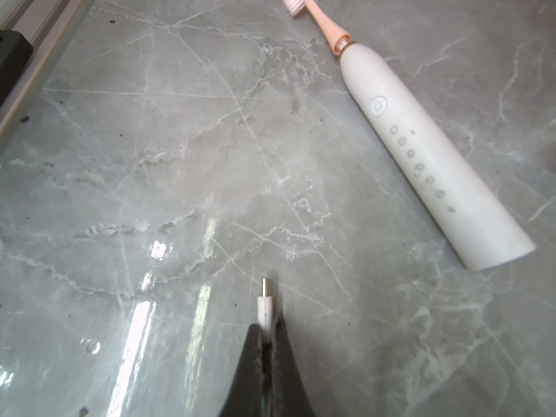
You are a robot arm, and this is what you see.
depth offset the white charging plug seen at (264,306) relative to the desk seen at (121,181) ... -1.0 inches
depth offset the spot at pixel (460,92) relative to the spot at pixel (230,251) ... 1.9 inches
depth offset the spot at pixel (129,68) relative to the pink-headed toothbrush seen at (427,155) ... 1.6 inches
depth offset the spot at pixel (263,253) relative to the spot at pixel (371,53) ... -1.1 inches
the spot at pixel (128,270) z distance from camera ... 4.2 inches
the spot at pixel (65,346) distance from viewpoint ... 3.7 inches
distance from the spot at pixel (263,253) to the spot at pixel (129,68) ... 6.0 inches
